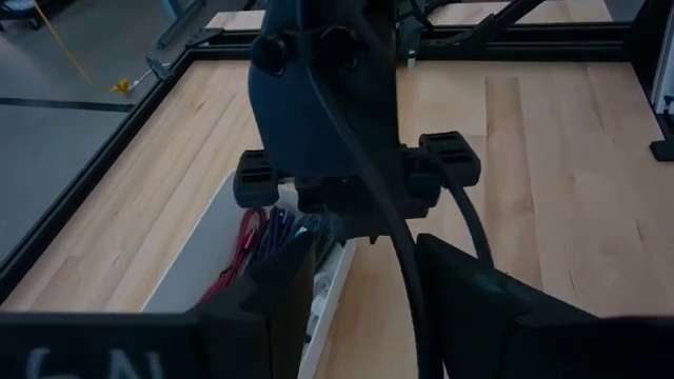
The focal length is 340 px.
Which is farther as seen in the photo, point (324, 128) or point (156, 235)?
point (156, 235)

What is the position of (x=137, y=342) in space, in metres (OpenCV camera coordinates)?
(-0.020, 0.015, 0.034)

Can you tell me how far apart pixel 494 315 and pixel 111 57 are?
344.8 cm

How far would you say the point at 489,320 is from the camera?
0.218 ft

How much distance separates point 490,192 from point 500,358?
35.7 centimetres

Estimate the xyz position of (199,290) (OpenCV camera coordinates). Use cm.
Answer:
(-13.3, 9.2, 32.3)

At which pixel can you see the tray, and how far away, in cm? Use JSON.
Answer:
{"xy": [200, 275], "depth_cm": 32.2}

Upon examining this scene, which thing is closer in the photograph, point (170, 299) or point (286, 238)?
point (170, 299)

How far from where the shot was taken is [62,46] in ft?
9.664

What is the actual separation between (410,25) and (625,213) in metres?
0.411

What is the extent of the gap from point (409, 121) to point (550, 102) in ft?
0.633

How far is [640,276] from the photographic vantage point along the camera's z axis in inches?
12.25

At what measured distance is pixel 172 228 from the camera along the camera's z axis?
0.417 metres

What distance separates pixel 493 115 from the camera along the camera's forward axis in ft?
1.517

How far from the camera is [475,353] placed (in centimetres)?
7.2

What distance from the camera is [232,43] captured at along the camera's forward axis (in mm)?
664

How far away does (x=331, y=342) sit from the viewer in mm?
312

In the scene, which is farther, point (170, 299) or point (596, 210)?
point (596, 210)
